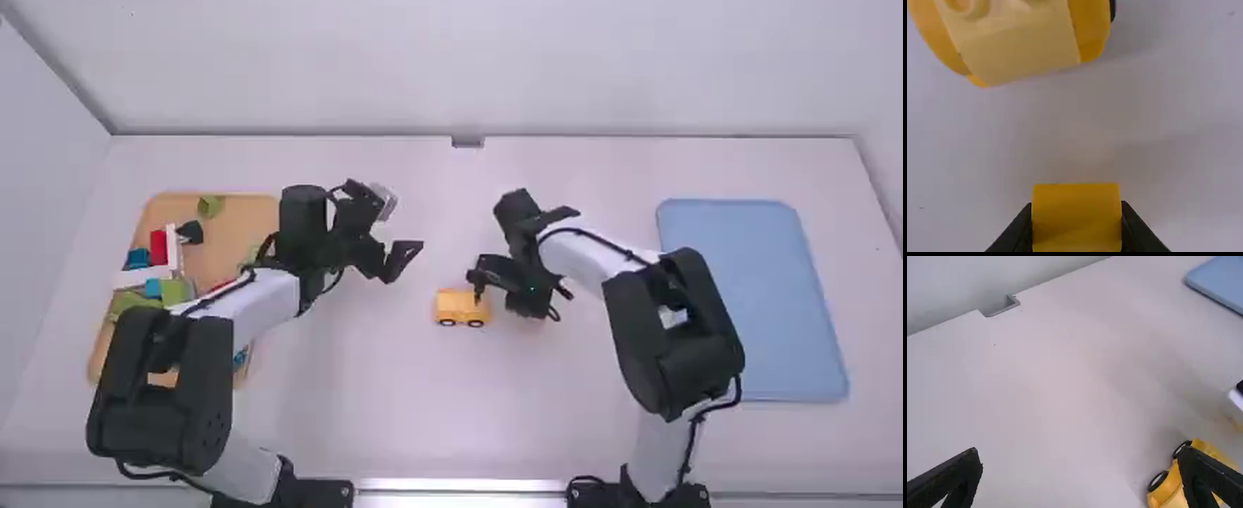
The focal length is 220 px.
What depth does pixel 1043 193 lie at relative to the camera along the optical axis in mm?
83

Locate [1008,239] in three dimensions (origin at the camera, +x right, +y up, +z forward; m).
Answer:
(-0.019, -0.032, 0.063)

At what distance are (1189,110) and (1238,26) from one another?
0.126 feet

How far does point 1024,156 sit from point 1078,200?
0.044m

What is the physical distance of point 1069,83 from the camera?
100 mm

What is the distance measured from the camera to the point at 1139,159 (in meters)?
0.115

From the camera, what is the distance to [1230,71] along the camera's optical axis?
0.099 metres

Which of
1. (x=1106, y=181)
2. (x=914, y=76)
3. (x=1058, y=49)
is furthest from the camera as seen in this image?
(x=1106, y=181)

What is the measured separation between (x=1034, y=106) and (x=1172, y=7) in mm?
71

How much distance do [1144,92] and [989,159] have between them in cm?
8.3

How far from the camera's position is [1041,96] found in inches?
4.03

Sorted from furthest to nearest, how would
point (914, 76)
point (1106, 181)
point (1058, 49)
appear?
point (1106, 181), point (914, 76), point (1058, 49)

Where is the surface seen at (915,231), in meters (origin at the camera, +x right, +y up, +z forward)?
(-0.096, -0.064, 0.133)

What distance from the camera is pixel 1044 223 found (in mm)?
78

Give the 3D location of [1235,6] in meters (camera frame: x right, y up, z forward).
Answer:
(0.064, 0.048, 0.089)

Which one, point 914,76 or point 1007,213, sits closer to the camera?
point 914,76

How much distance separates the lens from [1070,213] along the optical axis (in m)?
0.079

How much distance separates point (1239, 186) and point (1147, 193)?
5.2 cm

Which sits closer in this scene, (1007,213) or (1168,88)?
(1168,88)

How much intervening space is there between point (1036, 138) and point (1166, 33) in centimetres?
7.4

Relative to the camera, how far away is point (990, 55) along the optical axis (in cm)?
6.2

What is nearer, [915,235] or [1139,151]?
[1139,151]

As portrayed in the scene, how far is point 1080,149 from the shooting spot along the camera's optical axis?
113mm
